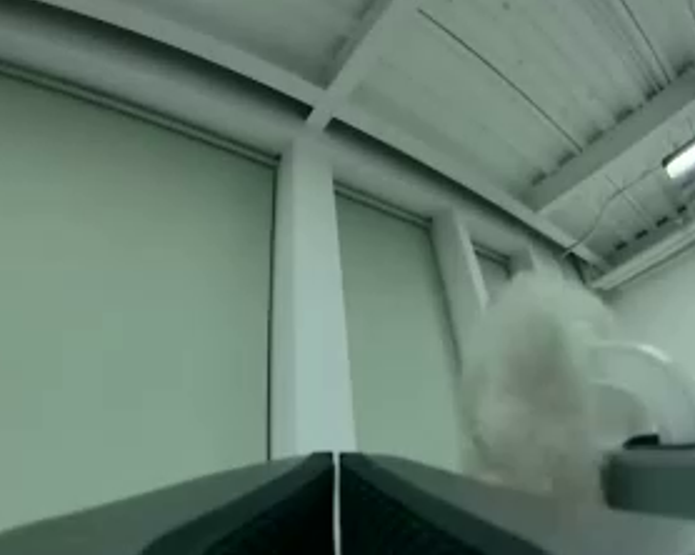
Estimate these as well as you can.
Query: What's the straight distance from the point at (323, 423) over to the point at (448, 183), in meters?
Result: Approx. 1.794 meters.
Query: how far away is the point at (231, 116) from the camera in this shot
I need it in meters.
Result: Approx. 1.547 meters.
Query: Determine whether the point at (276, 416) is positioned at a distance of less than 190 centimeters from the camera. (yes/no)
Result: Yes.
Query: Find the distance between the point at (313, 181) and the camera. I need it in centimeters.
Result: Approx. 166.6 centimeters.
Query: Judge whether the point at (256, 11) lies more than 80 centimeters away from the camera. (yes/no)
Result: Yes.
